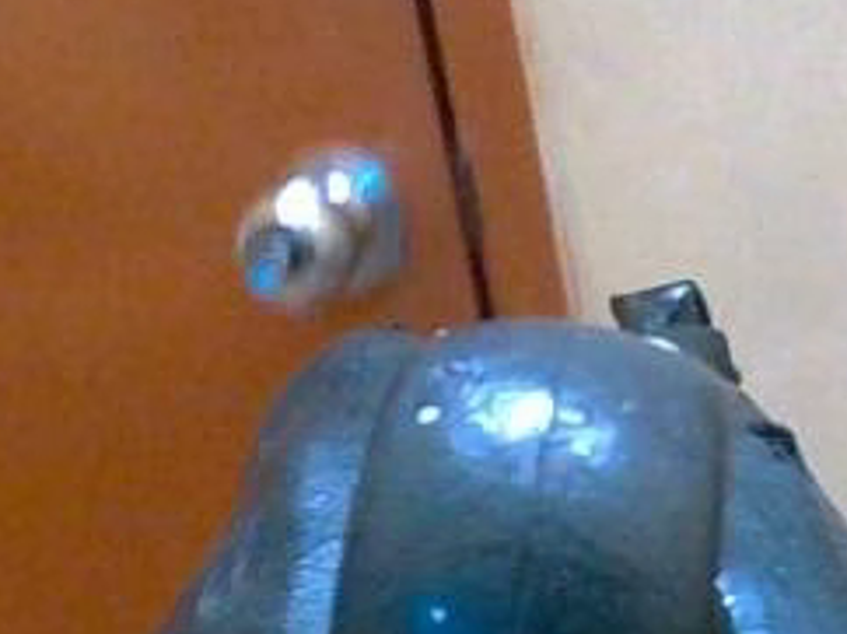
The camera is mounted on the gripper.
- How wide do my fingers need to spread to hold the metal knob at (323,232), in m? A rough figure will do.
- roughly 0.07 m
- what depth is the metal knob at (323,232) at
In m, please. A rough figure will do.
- roughly 0.54 m
